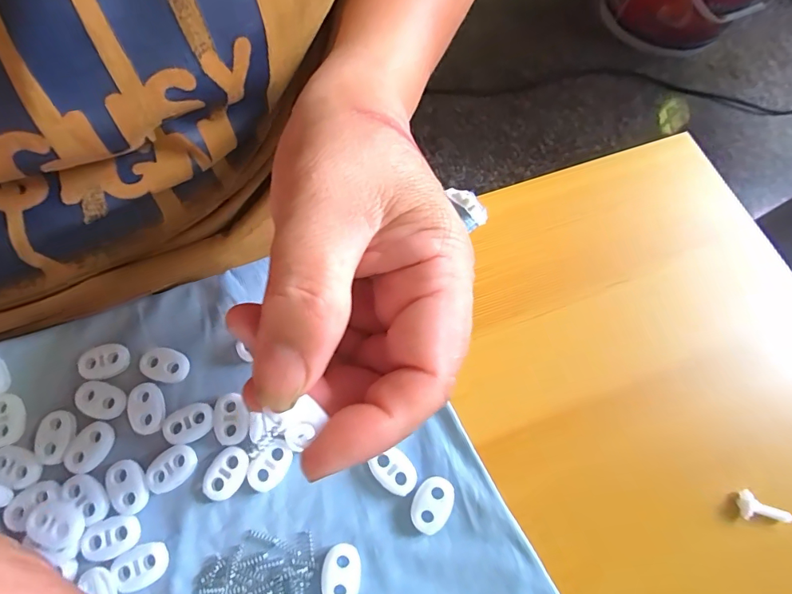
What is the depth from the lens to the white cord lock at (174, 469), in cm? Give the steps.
Edges: (147, 487), (194, 451)
Physical size across the line of sight ≈ 2.5 cm
Size in pixels = √((194 - 147)² + (487 - 451)²) = 59 px
Focal length ≈ 450 px
Depth = focal length · physical size / size in pixels = 450 · 2.5 / 59 = 19.1 cm
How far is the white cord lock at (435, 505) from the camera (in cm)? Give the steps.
Edges: (432, 476), (432, 535)
Physical size across the line of sight ≈ 2.4 cm
Size in pixels = 535 - 476 = 59 px
Depth = focal length · physical size / size in pixels = 450 · 2.4 / 59 = 18.3 cm
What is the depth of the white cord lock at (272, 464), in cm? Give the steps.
Edges: (267, 437), (267, 491)
Physical size across the line of sight ≈ 2.3 cm
Size in pixels = 491 - 437 = 54 px
Depth = focal length · physical size / size in pixels = 450 · 2.3 / 54 = 19.2 cm
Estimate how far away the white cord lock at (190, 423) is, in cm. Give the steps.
Edges: (162, 433), (213, 413)
Physical size across the line of sight ≈ 2.4 cm
Size in pixels = √((213 - 162)² + (433 - 413)²) = 55 px
Depth = focal length · physical size / size in pixels = 450 · 2.4 / 55 = 19.6 cm
